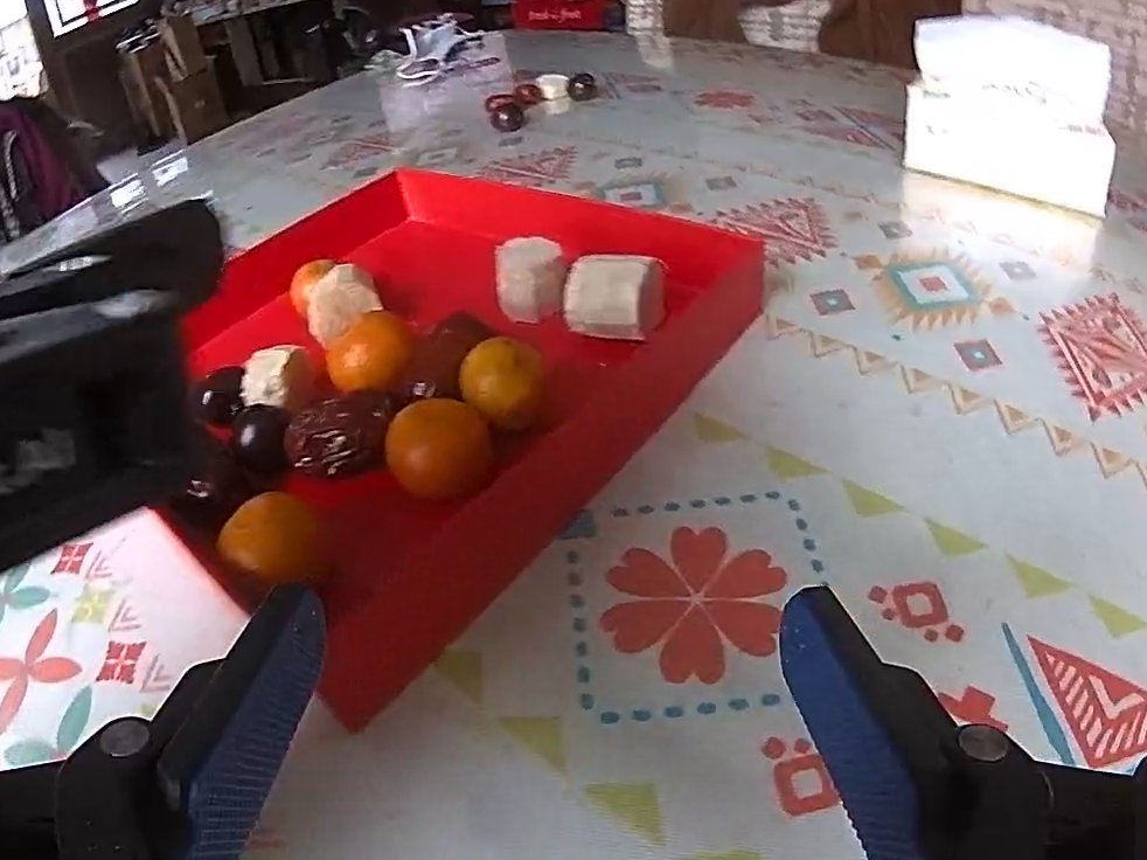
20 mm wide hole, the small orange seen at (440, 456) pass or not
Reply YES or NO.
NO
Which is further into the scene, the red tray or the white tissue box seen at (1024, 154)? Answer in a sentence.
Between the red tray and the white tissue box seen at (1024, 154), the object deeper in the scene is the white tissue box.
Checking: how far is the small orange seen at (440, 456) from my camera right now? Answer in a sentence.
The small orange seen at (440, 456) sits 220 mm from the camera.
